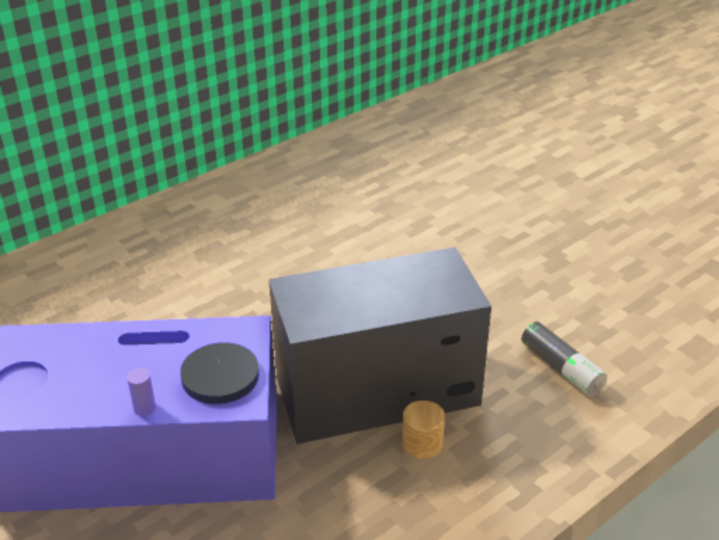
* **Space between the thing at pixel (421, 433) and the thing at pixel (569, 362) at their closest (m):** 0.108
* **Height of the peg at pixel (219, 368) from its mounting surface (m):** 0.007
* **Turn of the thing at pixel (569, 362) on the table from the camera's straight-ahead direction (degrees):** 34
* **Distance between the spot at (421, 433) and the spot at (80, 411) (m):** 0.218
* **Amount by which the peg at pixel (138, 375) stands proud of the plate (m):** 0.027
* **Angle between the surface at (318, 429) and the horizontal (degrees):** 90
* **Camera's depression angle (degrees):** 37
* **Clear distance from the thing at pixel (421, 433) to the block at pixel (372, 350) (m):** 0.009
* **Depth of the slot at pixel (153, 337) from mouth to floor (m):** 0.009
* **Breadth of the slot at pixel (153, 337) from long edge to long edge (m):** 0.013
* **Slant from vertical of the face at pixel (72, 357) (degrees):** 90
